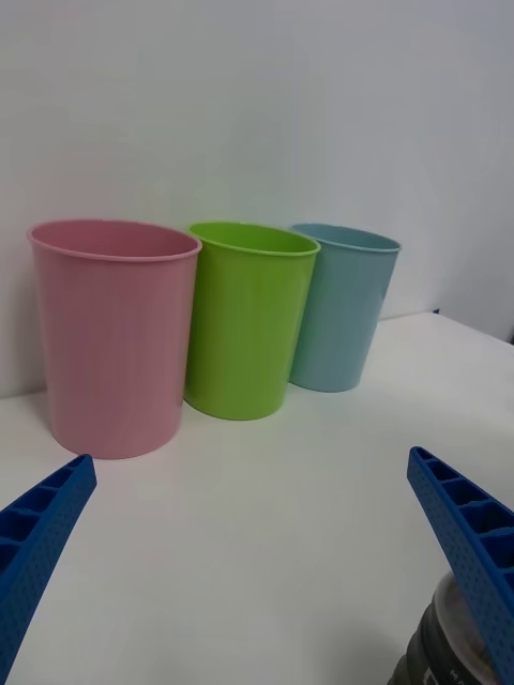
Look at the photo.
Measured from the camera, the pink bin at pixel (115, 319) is 37.9 cm away.
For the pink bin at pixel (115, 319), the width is 14.3 cm.
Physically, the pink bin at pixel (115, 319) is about 26.5 cm in length.
